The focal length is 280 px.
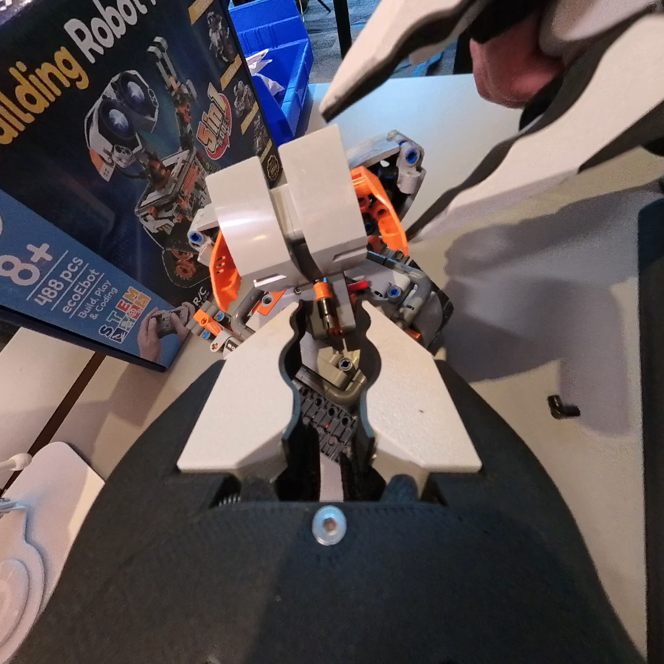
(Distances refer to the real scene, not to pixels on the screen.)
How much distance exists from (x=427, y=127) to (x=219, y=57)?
0.258 meters

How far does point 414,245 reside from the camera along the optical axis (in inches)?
11.87

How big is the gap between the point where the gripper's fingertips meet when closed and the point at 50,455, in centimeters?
35.7

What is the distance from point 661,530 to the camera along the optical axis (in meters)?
0.168

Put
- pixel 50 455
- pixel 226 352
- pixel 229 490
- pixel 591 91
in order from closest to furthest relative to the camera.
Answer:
1. pixel 229 490
2. pixel 591 91
3. pixel 226 352
4. pixel 50 455

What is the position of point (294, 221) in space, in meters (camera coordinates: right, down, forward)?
(-0.015, -0.045, 0.112)

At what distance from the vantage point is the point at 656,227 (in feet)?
0.789

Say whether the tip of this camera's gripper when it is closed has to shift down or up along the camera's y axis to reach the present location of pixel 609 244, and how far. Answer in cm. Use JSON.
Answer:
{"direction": "up", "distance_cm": 6.4}

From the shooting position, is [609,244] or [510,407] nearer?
[510,407]

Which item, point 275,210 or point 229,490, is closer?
point 229,490

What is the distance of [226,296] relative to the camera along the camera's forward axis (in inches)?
4.81

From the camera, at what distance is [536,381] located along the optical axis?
22.4cm

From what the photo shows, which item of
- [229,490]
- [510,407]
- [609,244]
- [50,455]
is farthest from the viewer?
[50,455]

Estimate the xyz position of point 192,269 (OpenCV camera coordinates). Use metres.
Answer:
(-0.150, -0.067, 0.299)

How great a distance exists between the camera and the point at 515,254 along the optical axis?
27.1 cm

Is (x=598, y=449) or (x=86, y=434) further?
(x=86, y=434)

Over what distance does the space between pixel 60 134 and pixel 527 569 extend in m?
0.291

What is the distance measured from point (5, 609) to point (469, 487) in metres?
0.398

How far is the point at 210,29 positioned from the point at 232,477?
36.4 centimetres

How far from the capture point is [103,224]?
21.1cm

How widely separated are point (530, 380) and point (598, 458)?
64 mm

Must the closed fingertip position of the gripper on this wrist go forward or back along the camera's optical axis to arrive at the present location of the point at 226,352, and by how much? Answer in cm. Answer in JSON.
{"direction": "forward", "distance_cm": 2.9}

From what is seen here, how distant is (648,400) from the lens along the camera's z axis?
19.8 centimetres

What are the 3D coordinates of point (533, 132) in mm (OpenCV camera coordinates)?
(70, -69, 97)

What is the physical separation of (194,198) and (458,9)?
26.2 centimetres

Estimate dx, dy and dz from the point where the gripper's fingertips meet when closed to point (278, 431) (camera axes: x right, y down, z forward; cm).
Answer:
(-1.4, 4.0, -8.2)

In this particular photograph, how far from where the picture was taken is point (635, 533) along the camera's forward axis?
177 mm
